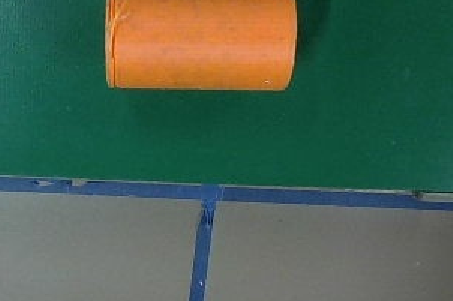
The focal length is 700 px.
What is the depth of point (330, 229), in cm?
45.2
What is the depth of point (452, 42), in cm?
32.7
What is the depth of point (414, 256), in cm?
46.0
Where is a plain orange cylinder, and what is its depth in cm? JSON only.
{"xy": [174, 38], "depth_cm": 28.6}
